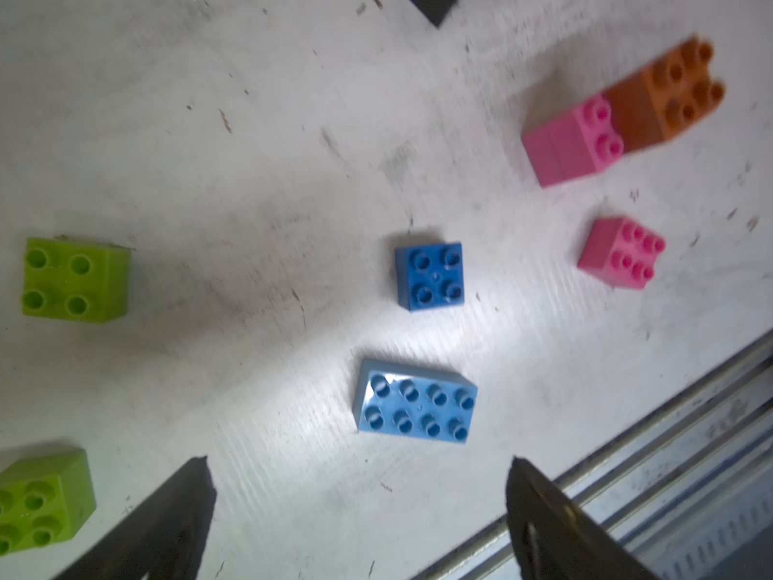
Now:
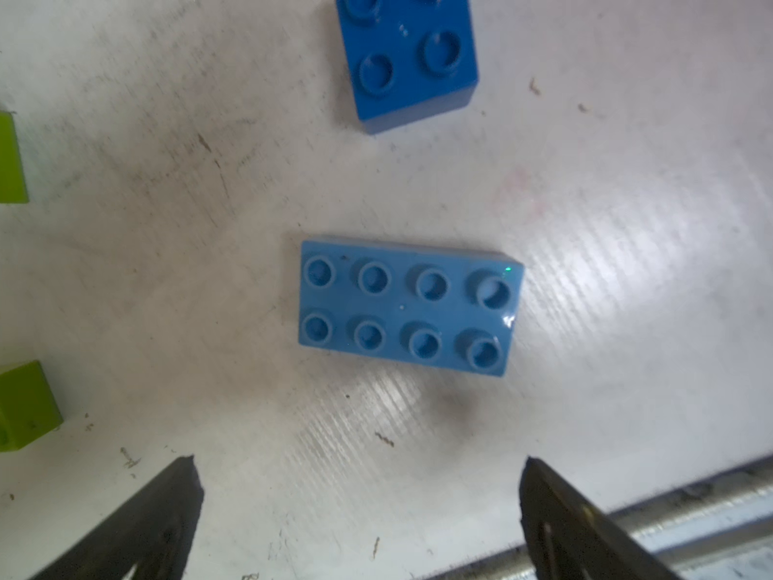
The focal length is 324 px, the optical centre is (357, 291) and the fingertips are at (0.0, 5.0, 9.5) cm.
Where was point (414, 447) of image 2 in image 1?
[404, 491]
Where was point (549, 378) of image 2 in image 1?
[479, 442]
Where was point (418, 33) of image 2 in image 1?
[441, 279]
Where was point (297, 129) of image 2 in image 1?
[358, 296]
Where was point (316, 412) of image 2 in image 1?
[343, 474]
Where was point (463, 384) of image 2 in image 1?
[441, 450]
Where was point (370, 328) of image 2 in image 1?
[405, 420]
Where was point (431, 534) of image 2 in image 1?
[408, 550]
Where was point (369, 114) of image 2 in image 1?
[415, 309]
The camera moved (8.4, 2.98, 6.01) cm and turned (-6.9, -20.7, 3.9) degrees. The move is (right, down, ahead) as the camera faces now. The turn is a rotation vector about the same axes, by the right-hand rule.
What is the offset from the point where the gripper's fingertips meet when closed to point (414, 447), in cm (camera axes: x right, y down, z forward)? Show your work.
Same point in image 1: (404, 491)
Lens distortion: small
Corrected for the turn = (404, 491) rotated by (6.9, 20.7, -3.9) degrees = (542, 455)
Disparity in x = 542 - 414 = 128 px
Pixels from centre = 542 - 357 = 185 px
Depth = (focal length * move right - pixels from centre * move ahead) / disparity = (324 * 8.4 - 185 * 6.01) / 128 = (2721.6 - 1111.85) / 128 = 1609.75 / 128 = 12.6 cm
Right of the camera: about 2.2 cm
Down from the camera: about 5.7 cm
Offset = (right, down, depth) - fingertips = (2.2, 5.7, 12.6) - (0.0, 5.0, 9.5) = (2.2, 0.7, 3.1) cm
Between the fingers? no
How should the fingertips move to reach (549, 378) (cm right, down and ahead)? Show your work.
Same point in image 1: (479, 442)
Lens distortion: small
Corrected for the turn = (479, 442) rotated by (6.9, 20.7, -3.9) degrees = (642, 412)
Disparity in x = 642 - 549 = 93 px
Pixels from centre = 642 - 357 = 285 px
Depth = (focal length * move right - pixels from centre * move ahead) / disparity = (324 * 8.4 - 285 * 6.01) / 93 = (2721.6 - 1712.85) / 93 = 1008.75 / 93 = 10.8 cm
Right of the camera = (x - centre x) * depth / focal length = (549 - 357) * 10.8 / 324 = 6.4 cm
Down from the camera = (y - centre y) * depth / focal length = (378 - 291) * 10.8 / 324 = 2.9 cm
Offset = (right, down, depth) - fingertips = (6.4, 2.9, 10.8) - (0.0, 5.0, 9.5) = (6.4, -2.1, 1.3) cm
Between the fingers? no
